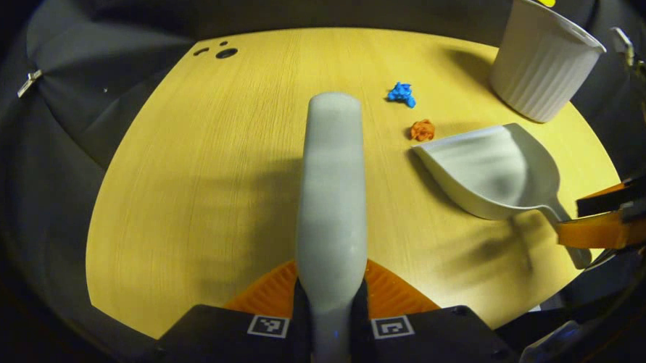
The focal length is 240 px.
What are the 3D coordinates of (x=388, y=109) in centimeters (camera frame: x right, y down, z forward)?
(10.2, -12.5, 33.3)

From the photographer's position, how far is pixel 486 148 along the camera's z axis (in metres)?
0.28

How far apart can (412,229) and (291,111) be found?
0.25m

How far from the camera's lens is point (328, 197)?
117mm

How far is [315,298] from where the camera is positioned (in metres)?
0.10

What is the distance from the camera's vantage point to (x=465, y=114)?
32.9cm

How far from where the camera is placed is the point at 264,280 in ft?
0.38

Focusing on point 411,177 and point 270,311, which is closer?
point 270,311

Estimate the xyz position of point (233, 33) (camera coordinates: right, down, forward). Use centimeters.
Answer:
(-25.6, -45.3, 48.1)

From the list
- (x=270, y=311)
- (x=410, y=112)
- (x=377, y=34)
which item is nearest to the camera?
(x=270, y=311)

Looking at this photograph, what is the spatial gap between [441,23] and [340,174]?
2.270 ft

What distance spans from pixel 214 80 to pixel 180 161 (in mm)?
215

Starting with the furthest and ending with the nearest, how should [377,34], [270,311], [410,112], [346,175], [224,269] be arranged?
1. [377,34]
2. [410,112]
3. [224,269]
4. [346,175]
5. [270,311]

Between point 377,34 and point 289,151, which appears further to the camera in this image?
point 377,34

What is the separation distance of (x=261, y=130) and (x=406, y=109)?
0.741 ft

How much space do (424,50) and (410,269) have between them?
0.55 metres

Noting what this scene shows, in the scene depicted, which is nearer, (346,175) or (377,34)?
(346,175)

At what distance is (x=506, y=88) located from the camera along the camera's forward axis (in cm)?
33.7

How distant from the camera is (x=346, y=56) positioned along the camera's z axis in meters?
0.42

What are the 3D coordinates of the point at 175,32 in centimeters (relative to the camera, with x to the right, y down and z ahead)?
(-41.7, -44.4, 40.8)

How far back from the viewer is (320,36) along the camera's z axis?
1.540 feet

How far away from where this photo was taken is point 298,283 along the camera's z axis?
0.11 metres

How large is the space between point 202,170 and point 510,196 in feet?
1.38
